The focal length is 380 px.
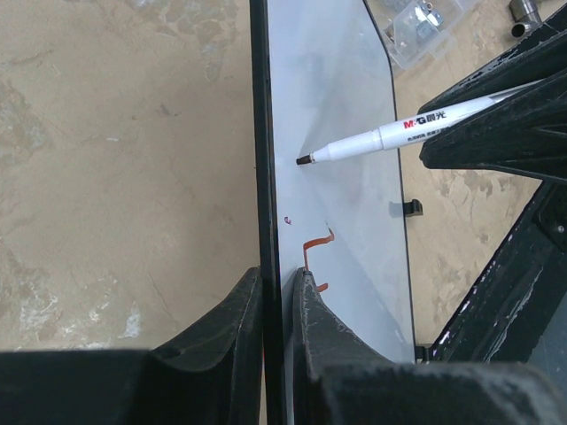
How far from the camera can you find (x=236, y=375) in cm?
7.4

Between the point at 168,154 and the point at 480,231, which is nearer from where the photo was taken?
the point at 168,154

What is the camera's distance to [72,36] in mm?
339

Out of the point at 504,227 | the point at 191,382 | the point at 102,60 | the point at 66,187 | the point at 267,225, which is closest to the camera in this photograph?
the point at 191,382

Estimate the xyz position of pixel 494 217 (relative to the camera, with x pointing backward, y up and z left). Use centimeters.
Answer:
(-46.4, -0.6, -26.5)

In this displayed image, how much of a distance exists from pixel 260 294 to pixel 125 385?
8.1cm

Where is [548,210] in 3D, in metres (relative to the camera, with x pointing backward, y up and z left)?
(-0.483, 0.003, -0.351)

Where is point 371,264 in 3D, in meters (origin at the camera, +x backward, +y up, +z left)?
(-0.253, -0.035, -0.059)

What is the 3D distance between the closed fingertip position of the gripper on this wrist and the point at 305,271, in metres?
0.016

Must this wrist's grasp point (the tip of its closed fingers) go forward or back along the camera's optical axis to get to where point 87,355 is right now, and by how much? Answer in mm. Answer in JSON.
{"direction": "back", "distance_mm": 114}

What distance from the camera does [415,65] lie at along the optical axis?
17.70 inches

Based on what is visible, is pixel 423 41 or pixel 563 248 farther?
pixel 563 248

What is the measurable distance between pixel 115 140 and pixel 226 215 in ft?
0.380

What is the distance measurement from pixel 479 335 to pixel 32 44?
0.532m

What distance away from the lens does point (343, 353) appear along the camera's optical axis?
73 millimetres

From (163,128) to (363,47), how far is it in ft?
0.619

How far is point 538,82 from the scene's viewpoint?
11.7 cm

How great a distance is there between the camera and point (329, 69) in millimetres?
208

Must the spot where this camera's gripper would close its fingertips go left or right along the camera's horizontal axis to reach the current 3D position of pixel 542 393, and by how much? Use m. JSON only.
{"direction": "right", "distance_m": 0.023}

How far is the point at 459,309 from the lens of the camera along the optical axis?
16.85 inches

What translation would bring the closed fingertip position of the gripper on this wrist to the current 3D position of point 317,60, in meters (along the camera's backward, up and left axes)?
(-0.045, 0.103, -0.019)

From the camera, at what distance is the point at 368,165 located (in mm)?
271

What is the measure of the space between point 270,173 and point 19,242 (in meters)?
0.269

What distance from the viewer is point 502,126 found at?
12.5 cm

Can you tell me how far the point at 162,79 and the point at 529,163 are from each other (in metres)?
0.316

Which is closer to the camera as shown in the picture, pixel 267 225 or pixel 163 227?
pixel 267 225

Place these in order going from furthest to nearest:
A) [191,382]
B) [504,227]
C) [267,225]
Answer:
[504,227] > [267,225] > [191,382]
